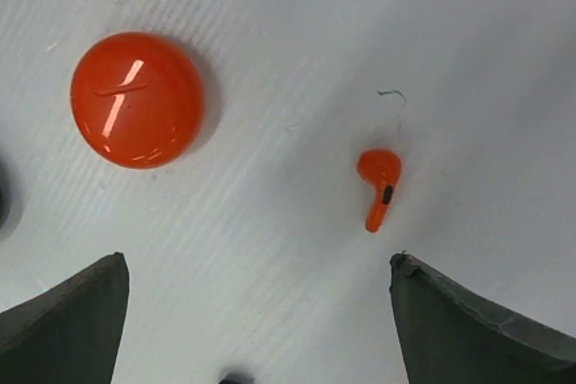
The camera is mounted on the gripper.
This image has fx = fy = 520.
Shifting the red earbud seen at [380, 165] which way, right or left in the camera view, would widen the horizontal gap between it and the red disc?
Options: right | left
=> right
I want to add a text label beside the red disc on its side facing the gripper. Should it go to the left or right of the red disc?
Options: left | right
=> right
